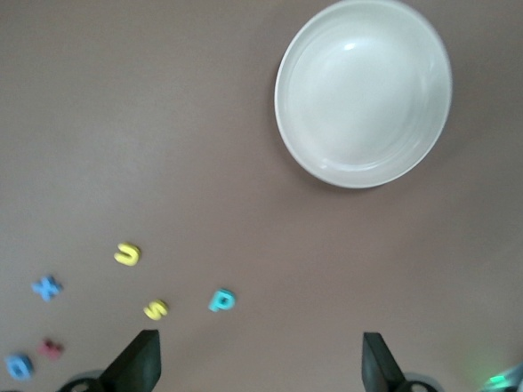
How far must the fingertips go to be at the plate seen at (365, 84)?
32.5 cm
